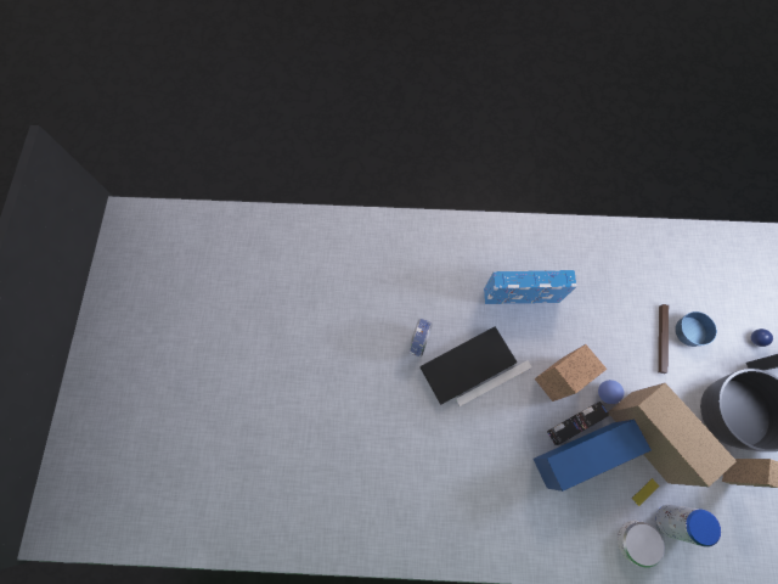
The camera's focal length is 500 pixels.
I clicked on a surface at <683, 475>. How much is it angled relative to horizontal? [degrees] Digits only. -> 90
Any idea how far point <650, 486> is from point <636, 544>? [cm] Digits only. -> 13.2
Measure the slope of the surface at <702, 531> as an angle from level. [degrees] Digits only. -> 0
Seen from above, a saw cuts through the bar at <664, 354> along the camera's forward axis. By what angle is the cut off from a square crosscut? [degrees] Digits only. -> 79
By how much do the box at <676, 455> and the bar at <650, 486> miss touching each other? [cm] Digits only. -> 2.0
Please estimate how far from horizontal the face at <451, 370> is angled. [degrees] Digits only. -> 0
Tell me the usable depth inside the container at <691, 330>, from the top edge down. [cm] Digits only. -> 3.4
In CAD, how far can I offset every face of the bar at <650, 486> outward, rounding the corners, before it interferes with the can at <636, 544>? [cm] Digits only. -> 2.9
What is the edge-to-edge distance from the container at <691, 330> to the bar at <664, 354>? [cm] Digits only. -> 2.1
